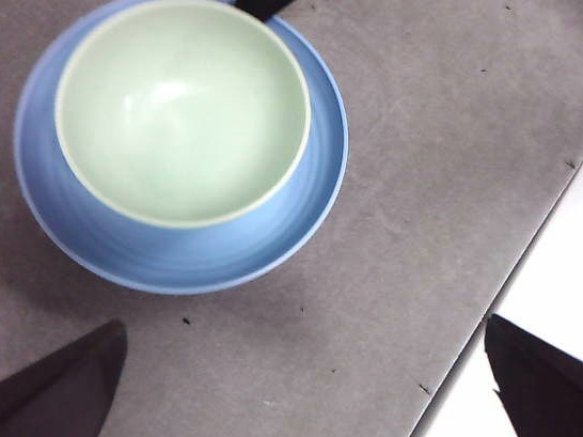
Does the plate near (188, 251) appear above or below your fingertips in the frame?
In the frame, the plate near (188, 251) is above the fingertips.
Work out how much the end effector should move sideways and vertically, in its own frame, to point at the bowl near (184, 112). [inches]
It's 3.2 in left and 0.9 in up.
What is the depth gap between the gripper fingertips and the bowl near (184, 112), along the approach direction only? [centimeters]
21.2 cm or so.
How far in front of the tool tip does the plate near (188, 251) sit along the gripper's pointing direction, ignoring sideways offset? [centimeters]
16.3 cm more.
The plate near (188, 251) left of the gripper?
Yes.
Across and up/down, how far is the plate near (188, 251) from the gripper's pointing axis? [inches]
Shift 2.9 in left and 2.1 in down.
